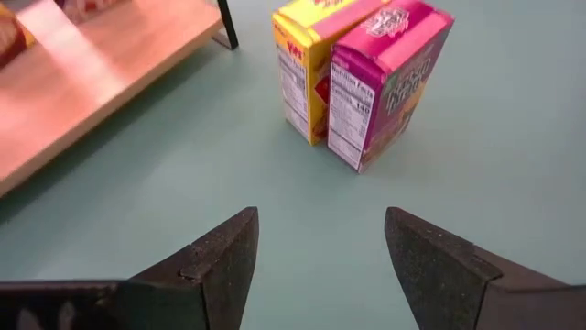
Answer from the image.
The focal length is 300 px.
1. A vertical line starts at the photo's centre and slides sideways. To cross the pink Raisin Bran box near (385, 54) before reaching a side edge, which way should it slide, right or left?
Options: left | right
right
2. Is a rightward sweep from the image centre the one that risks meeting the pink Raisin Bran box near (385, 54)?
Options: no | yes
yes
